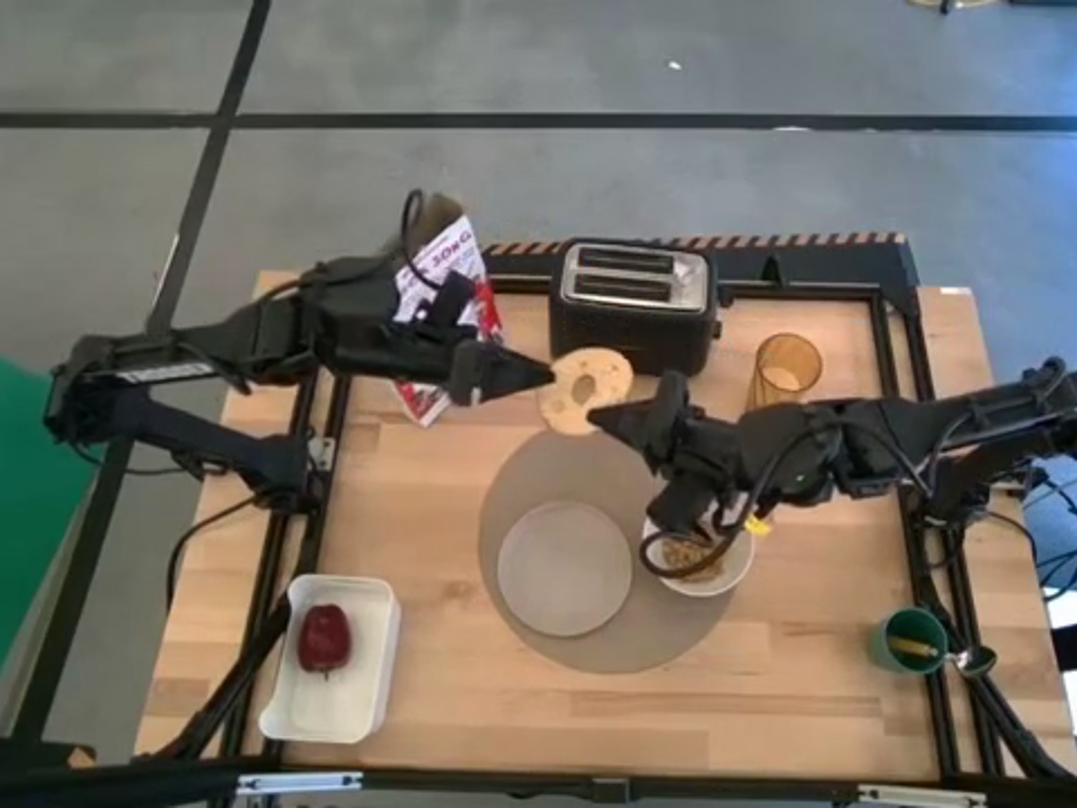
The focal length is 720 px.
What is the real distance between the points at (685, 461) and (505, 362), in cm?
18.7
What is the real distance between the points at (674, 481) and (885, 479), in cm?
17.0
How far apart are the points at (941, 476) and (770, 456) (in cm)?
49.5
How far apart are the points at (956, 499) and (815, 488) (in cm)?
39.8
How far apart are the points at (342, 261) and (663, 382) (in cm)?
28.4
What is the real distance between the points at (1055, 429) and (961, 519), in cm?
30.3
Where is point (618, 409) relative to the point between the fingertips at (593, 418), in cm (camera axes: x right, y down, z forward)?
2.3, -0.9, -1.5
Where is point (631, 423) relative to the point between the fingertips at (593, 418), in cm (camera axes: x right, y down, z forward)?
3.5, 0.4, -2.6
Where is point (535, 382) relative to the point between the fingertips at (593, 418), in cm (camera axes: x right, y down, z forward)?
-5.5, -3.4, -0.4
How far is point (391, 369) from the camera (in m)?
0.660
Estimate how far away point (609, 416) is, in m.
0.665
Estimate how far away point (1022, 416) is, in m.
0.608
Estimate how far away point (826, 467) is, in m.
0.564
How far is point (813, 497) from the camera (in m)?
0.599
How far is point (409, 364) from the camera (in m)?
0.658
